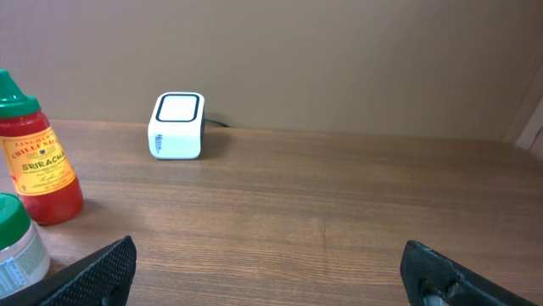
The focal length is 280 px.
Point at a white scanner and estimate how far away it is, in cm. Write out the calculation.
Location: (176, 124)
Opposite edges: (148, 125), (204, 125)
Size in pixels = 204 - 148 = 56 px
Actual size ~ 9.4 cm
Depth = focal length * actual size / size in pixels = 280 * 9.4 / 56 = 47.0 cm
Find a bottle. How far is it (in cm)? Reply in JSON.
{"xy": [46, 182], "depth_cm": 31.3}
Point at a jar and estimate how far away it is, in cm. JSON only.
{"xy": [25, 259], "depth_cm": 24.2}
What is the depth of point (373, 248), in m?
0.329
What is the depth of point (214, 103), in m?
0.613
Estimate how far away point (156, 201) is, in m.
0.389
